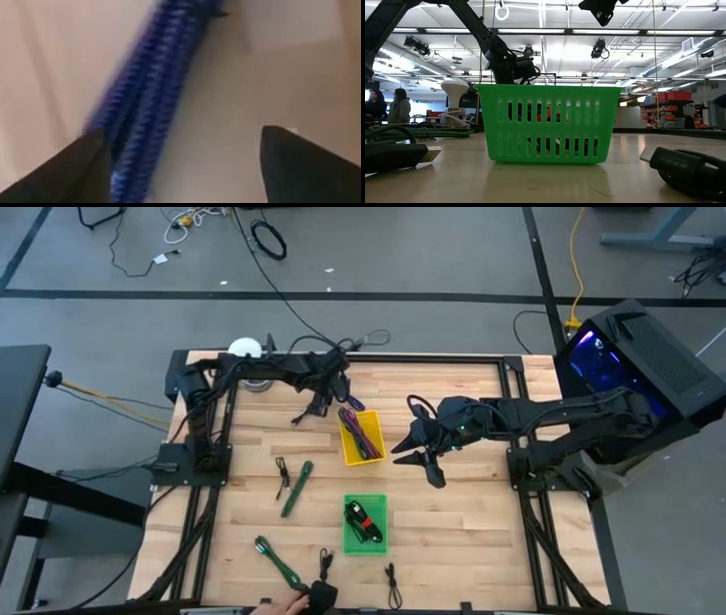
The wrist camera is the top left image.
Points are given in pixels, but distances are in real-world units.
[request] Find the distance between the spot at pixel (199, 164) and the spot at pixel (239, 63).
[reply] 3.2 centimetres
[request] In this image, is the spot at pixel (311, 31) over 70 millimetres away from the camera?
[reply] yes
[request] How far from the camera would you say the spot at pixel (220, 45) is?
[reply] 11.8 centimetres
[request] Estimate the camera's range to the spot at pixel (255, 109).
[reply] 11.9 centimetres
